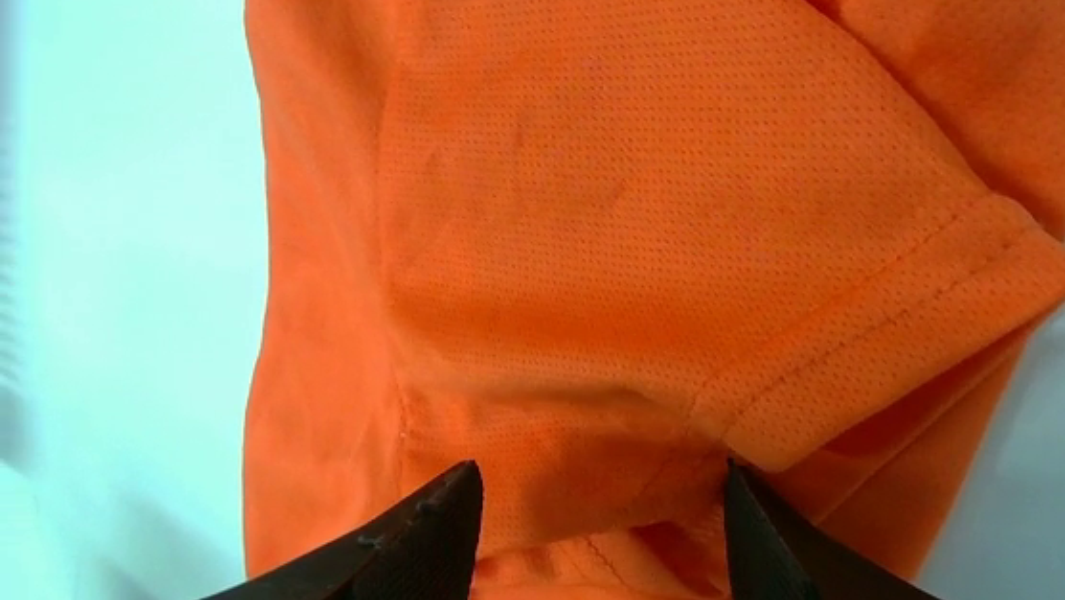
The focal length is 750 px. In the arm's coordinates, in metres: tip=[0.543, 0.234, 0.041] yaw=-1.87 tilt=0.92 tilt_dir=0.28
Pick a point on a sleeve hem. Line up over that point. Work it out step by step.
Sleeve hem: at (600, 545)
Spot straight below the gripper: (608, 477)
Gap right in the image ≈ -0.005 m
Gap up in the image ≈ -0.016 m
Image right, in the arm's axes = (cos(yaw), sin(yaw)) = (cos(-1.87), sin(-1.87)) = (-0.295, -0.956)
Image up, in the arm's axes = (-sin(yaw), cos(yaw)) = (0.956, -0.295)
Move = gap right × image right + gap up × image up = -0.005 × (-0.295, -0.956) + (-0.016) × (0.956, -0.295) = (-0.014, 0.009) m
New position = tip + move = (0.543, 0.234) + (-0.014, 0.009) = (0.529, 0.243) m
Length of the move = √((-0.014)² + 0.009²) = 0.017 m
Already lined up (within 0.02 m)? 0.017 < 0.02, so yes
